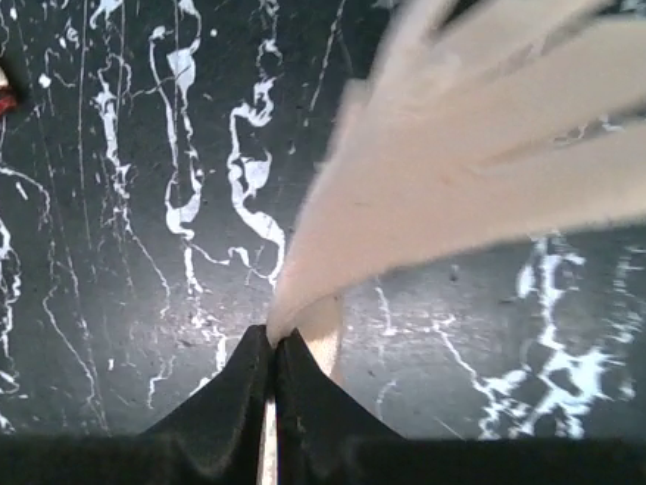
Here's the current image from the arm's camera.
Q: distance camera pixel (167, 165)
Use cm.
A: ~29.6 cm
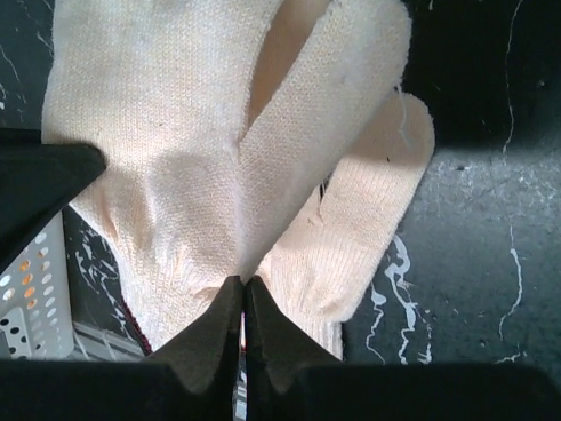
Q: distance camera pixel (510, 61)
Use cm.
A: ~13.5 cm
